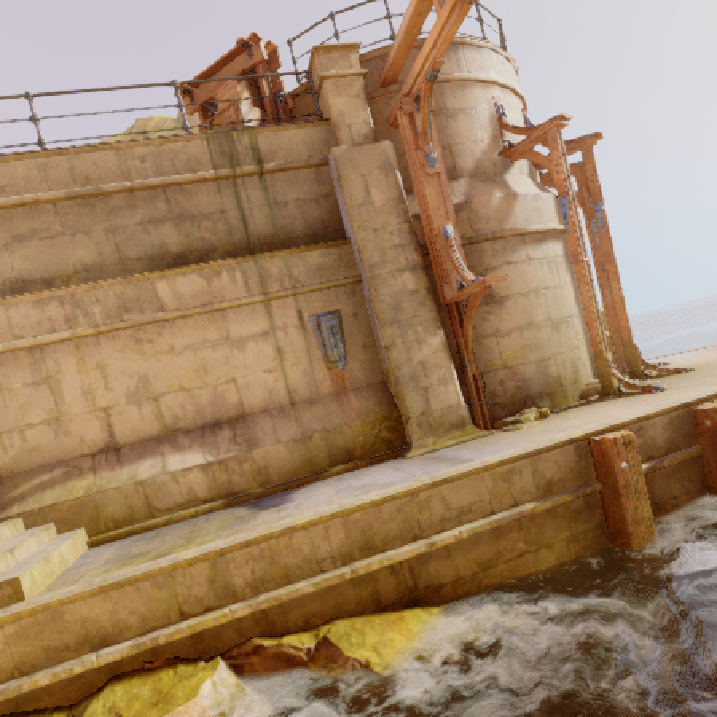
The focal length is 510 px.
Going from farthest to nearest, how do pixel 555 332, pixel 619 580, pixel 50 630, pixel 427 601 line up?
1. pixel 555 332
2. pixel 619 580
3. pixel 427 601
4. pixel 50 630

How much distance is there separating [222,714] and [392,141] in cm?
913

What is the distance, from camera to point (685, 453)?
6719 mm

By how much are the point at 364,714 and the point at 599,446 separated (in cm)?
417

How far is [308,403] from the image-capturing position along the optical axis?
8553 millimetres

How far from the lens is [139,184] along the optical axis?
8470 millimetres

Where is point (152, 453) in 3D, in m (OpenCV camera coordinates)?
(-3.15, 1.48, 7.86)

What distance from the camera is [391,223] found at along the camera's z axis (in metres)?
8.94

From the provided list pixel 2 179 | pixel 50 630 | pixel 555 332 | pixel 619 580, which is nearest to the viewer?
pixel 50 630

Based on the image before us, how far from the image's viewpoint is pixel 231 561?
544cm

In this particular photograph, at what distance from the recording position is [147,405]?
8.07 metres

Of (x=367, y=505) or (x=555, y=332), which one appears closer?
(x=367, y=505)

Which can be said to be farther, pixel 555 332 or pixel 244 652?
pixel 555 332

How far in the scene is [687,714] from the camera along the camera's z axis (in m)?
4.37

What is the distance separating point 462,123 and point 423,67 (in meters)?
1.97

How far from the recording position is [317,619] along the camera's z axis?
5568 mm

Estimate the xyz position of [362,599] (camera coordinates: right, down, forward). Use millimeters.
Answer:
(50, 2828, 5697)

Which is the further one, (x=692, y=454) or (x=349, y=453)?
(x=349, y=453)

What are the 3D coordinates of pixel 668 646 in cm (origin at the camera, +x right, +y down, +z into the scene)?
(358, 332, 540)

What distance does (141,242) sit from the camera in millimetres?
8499

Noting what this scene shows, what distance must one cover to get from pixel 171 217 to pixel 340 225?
2756mm

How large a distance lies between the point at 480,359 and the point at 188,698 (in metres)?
6.66

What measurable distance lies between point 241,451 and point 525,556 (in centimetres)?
443
